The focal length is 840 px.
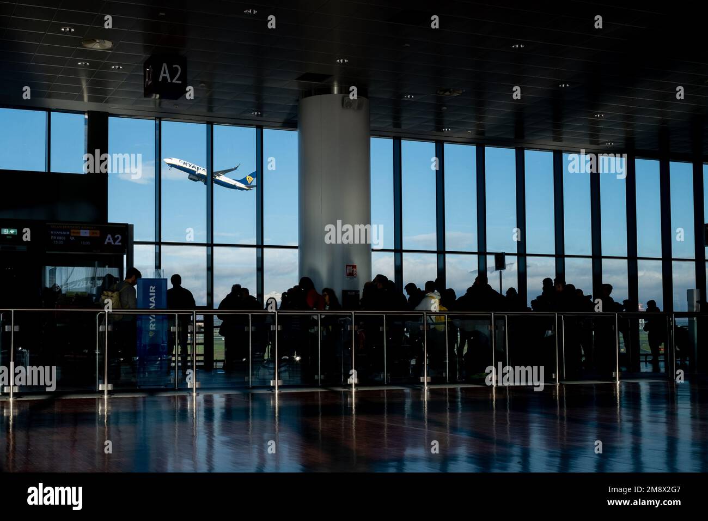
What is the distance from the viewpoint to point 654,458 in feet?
19.3

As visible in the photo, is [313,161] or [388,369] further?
[313,161]

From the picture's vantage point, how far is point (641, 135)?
21.0m

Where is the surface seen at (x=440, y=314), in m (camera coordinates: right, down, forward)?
(1.29, 0.81, 12.59)

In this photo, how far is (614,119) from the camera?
62.6 ft

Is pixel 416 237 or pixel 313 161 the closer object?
pixel 313 161

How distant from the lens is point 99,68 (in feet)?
48.2

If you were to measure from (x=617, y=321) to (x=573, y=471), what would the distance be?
8.77 metres

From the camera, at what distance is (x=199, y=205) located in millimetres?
18938

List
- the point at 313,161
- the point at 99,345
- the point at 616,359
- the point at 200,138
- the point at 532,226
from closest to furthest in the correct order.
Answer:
the point at 99,345
the point at 616,359
the point at 313,161
the point at 200,138
the point at 532,226

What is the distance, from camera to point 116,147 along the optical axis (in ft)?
59.9

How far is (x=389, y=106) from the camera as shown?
57.7ft

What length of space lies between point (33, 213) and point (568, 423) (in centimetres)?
1206

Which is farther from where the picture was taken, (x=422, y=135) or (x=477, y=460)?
(x=422, y=135)

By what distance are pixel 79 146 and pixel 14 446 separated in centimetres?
1227

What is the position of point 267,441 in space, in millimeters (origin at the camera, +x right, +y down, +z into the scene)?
(-707, 1473, 6867)

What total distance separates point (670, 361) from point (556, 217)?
351 inches

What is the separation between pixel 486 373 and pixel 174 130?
9.68 metres

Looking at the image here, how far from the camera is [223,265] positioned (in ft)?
63.5

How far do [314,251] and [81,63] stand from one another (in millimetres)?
5326

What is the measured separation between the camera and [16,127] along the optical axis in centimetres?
1741

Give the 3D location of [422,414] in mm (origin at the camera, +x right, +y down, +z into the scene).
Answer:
(735, 1640, 9000)

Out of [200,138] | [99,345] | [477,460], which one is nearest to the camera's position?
[477,460]
